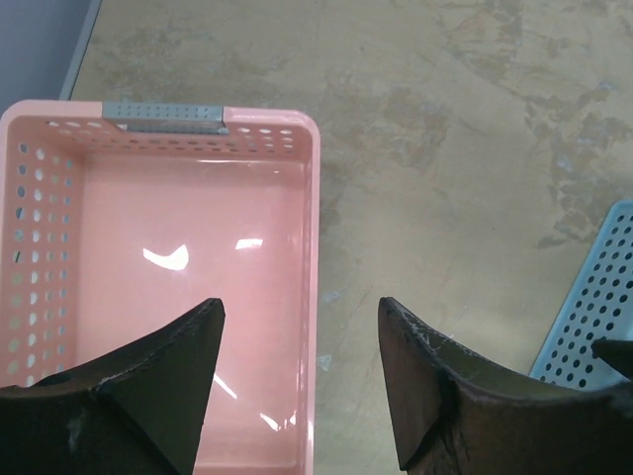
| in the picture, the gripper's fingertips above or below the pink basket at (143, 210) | Below. |
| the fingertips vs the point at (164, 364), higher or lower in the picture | Higher. |
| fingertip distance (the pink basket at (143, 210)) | 0.281 metres. |
